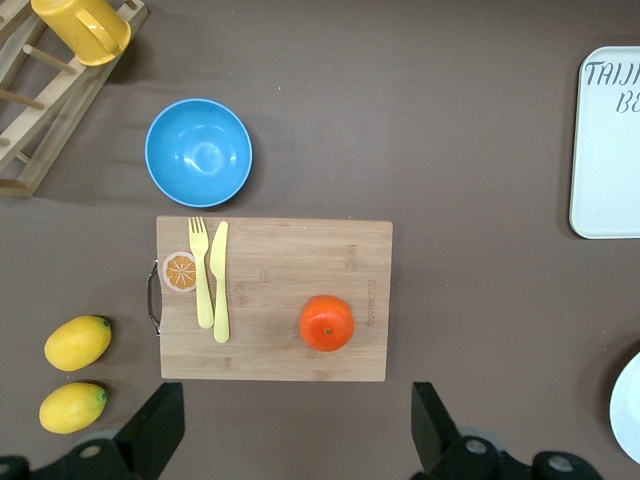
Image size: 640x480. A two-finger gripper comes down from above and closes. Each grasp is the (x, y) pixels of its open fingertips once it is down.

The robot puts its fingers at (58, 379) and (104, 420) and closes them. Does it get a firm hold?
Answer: Yes

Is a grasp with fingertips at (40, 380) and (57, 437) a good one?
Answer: No

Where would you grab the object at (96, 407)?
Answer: [[55, 381], [100, 425]]

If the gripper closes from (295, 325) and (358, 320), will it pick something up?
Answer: Yes

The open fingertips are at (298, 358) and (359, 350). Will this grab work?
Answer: No

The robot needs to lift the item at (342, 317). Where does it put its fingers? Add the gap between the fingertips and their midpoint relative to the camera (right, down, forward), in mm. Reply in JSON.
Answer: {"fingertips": [[293, 325], [359, 316]], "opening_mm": 90, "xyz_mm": [5, 105, 529]}

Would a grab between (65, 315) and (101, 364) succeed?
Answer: Yes

